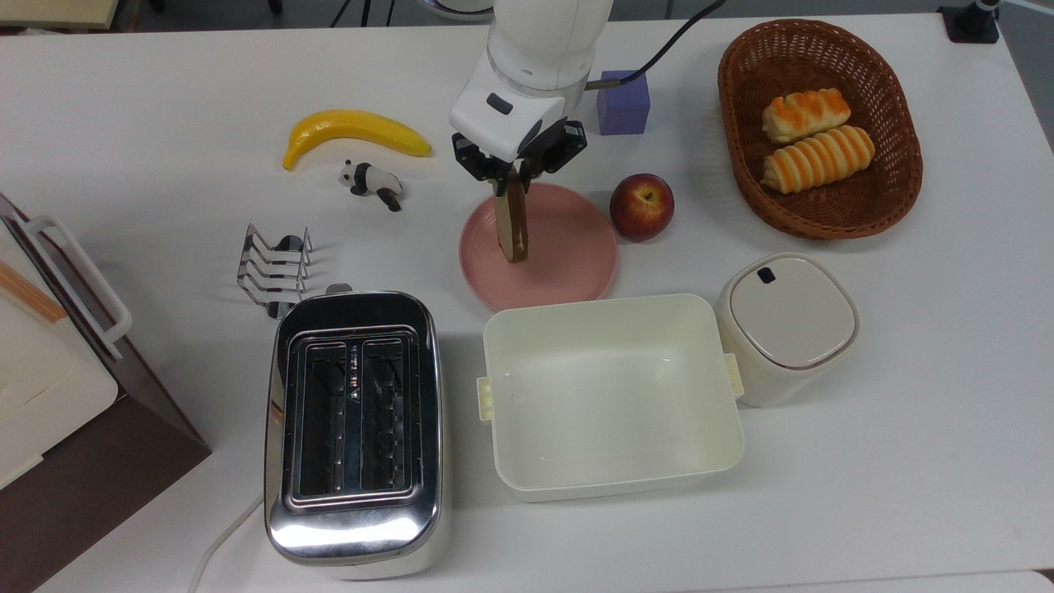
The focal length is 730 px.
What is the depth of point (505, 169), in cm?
73.4
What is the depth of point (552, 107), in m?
0.591
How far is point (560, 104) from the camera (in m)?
0.594
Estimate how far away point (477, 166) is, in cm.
72.8
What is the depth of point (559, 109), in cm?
60.1
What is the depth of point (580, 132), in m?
0.727
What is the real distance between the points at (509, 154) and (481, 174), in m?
0.161
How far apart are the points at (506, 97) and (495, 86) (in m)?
0.018
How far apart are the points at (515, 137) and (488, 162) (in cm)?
17.2
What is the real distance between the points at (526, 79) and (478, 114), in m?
0.047
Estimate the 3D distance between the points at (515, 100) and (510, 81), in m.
0.014
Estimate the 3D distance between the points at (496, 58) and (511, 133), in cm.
5.8
